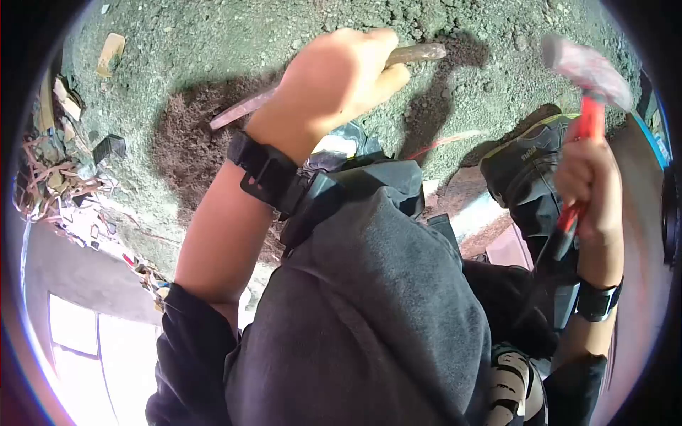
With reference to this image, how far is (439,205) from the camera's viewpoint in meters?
0.586

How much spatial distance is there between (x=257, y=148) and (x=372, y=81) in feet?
0.296

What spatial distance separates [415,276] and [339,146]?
0.679ft

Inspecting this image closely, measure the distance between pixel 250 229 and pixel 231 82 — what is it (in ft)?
0.677

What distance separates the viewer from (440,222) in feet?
0.843

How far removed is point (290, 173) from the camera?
0.154 m

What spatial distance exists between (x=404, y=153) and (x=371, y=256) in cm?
30.5

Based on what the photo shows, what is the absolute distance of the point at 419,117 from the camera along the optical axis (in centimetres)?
30.5

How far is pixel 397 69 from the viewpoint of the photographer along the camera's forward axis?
13.7 centimetres

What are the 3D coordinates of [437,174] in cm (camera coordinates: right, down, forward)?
(20.4, -9.2, 44.8)

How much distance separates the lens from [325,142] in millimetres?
264

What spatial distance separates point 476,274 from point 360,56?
0.329 metres

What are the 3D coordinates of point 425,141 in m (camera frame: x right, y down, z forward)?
(0.140, -0.131, 0.349)

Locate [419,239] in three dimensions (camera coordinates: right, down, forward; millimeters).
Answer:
(48, 15, 135)

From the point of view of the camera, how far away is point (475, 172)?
0.433 m

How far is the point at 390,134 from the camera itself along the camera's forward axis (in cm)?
33.7

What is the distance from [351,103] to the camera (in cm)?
13.8
